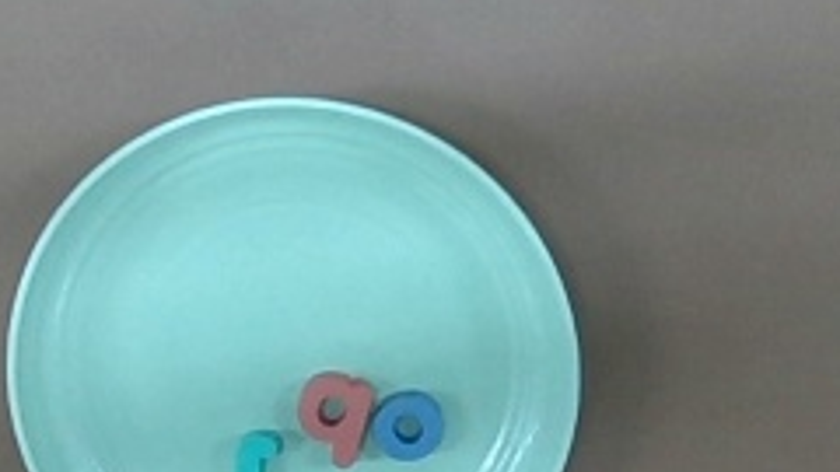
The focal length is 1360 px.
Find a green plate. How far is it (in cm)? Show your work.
Position in the image: (253, 246)
Edge pixels: (8, 370), (579, 370)
Apparent size = 579 − 8 = 571 px
Physical size ≈ 19.7 cm
Depth = focal length × physical size ÷ apparent size = 1360 × 19.7 ÷ 571 = 46.9 cm
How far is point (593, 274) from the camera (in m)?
0.480
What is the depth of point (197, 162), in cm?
46.5
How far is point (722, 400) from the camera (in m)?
0.489
